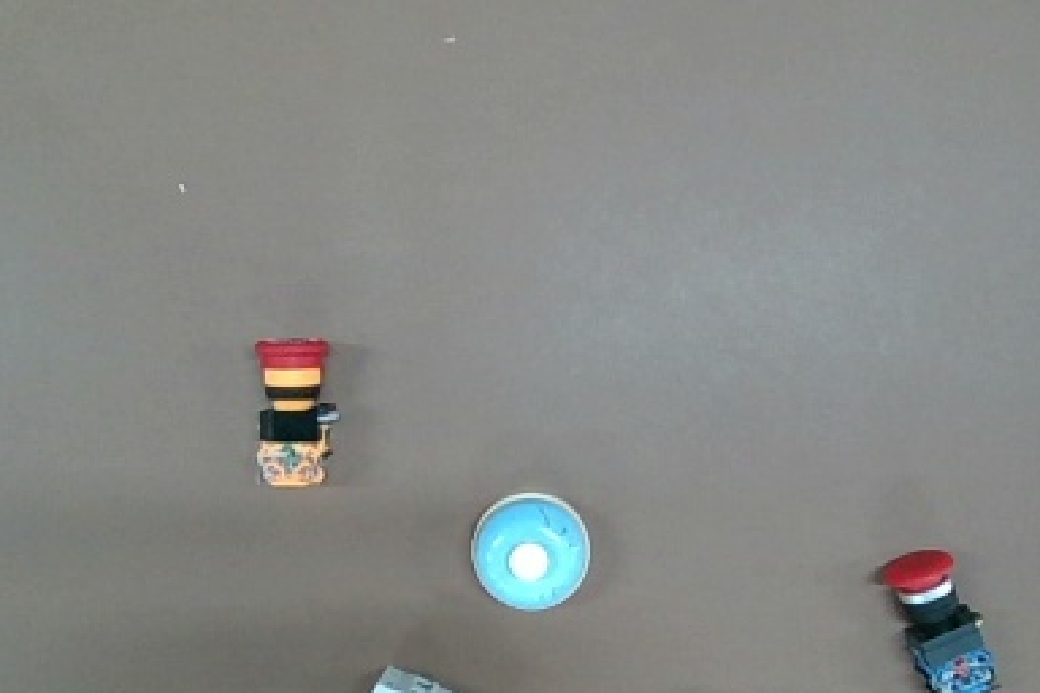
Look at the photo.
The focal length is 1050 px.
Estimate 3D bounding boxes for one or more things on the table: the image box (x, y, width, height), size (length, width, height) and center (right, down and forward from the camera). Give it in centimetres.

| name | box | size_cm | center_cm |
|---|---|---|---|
| red emergency stop button | [883, 550, 73, 46] | [3.4, 1.6, 3.1] | [21.4, 12.0, 54.6] |

